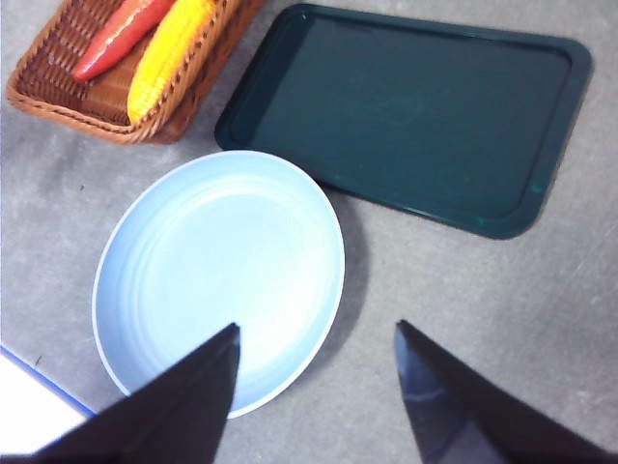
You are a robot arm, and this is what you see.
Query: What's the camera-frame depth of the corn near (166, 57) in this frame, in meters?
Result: 0.352 meters
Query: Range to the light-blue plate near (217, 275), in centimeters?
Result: 33.7 centimeters
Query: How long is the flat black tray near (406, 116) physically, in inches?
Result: 10.5 inches
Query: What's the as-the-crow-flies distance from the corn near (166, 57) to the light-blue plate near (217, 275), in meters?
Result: 0.180 meters
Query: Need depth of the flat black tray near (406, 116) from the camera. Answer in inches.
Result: 13.1 inches
